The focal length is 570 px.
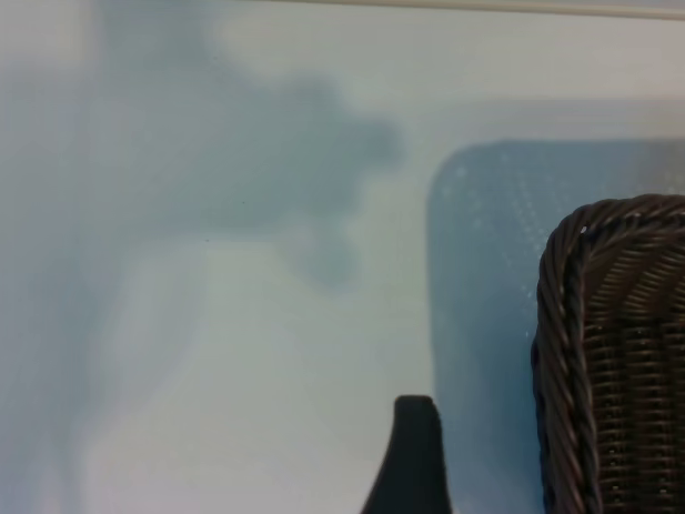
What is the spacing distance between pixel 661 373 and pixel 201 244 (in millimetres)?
221

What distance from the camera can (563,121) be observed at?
11.56 inches

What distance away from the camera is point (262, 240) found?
0.882 feet

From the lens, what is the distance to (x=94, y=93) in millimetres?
277

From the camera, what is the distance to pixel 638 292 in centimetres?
26.2

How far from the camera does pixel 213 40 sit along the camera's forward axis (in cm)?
28.7

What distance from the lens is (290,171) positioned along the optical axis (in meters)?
0.277

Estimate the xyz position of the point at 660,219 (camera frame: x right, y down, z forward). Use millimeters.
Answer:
(122, -15, 221)

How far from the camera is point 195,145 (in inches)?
10.85

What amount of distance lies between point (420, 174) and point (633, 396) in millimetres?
142

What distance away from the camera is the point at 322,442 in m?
0.253

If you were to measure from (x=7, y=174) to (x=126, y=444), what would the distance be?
0.133 metres

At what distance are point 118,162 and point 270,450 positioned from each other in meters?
0.149

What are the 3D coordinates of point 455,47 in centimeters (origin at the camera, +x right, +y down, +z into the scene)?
(5.9, -10.9, 29.7)

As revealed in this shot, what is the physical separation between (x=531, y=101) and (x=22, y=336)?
26.5cm

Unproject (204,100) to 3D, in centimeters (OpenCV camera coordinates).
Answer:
(-6.7, -7.6, 28.0)

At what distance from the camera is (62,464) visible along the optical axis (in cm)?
24.4

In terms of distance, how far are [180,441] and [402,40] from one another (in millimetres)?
220
